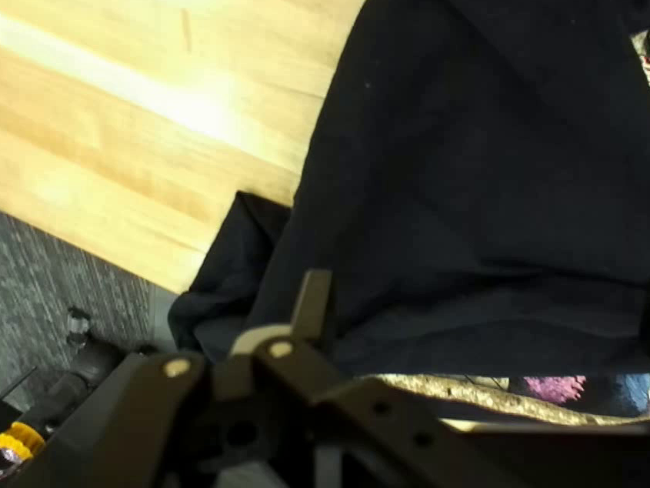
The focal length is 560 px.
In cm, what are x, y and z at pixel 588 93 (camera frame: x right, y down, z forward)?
(11.6, -6.6, 23.6)

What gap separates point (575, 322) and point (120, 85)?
0.325 m

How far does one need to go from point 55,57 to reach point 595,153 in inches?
13.95

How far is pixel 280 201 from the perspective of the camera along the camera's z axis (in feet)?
1.293

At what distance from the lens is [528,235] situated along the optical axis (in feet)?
0.952

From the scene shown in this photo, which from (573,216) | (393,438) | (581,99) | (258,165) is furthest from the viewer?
(258,165)

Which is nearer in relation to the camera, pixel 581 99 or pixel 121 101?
pixel 581 99

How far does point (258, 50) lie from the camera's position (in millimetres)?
332

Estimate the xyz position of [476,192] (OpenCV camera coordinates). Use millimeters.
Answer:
(79, -27, 289)

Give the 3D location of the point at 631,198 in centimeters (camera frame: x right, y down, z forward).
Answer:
(14.6, -2.2, 25.4)

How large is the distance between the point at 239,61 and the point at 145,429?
285mm

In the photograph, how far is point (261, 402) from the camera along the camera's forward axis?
0.113 m

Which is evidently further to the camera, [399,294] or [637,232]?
[399,294]

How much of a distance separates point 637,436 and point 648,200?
0.653 feet

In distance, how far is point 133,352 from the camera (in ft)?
8.616

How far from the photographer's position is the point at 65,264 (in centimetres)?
245.1

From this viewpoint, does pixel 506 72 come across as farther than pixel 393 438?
Yes

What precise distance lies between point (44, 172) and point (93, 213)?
5.0cm

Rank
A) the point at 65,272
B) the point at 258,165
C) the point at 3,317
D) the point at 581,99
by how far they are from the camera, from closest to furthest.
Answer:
the point at 581,99, the point at 258,165, the point at 65,272, the point at 3,317

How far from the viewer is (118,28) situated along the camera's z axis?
1.202 ft

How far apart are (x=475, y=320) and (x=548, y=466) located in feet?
0.804

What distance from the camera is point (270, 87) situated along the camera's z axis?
34.4 cm

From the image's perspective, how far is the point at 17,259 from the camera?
2605 mm
